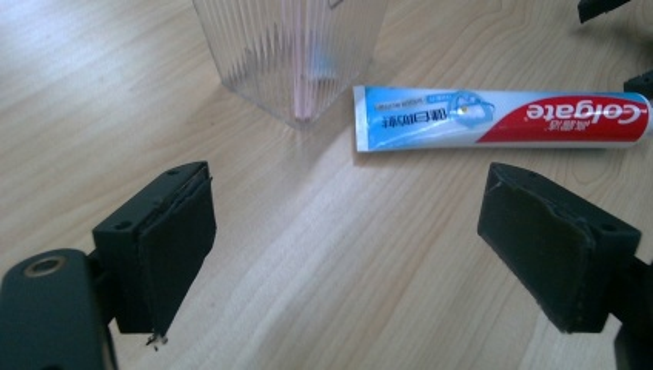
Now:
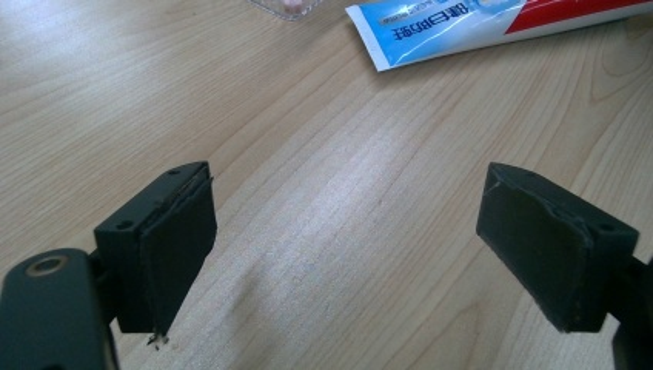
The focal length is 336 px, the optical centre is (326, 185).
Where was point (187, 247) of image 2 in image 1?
on the gripper
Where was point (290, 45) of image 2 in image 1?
[301, 158]
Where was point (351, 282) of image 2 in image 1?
out of view
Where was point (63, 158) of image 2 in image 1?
hidden
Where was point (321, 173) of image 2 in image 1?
[334, 295]
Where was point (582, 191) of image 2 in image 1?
hidden
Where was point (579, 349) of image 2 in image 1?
out of view
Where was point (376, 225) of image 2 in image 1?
[382, 346]
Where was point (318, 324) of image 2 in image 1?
out of view
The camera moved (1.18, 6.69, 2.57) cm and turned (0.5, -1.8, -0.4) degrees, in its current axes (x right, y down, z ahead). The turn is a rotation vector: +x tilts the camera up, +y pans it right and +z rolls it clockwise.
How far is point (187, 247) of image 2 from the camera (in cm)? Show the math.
Match in image 1: it moves with the camera, so can't triangulate
Depth by eye ≈ 8.3 cm
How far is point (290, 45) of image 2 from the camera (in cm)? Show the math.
Match in image 1: (301, 158)
Lens distortion: small
Corrected for the turn = (301, 158) rotated by (-0.5, 1.8, 0.4) degrees = (312, 161)
Parallax in y = 161 - 45 = 116 px
Pixels from centre = 161 - 185 = -24 px
Depth = (focal length · move down - pixels from centre · move ahead) / parallax = (336 · 6.69 - (-24) · 2.57) / 116 = (2247.84 - (-61.68)) / 116 = 2309.52 / 116 = 19.9 cm
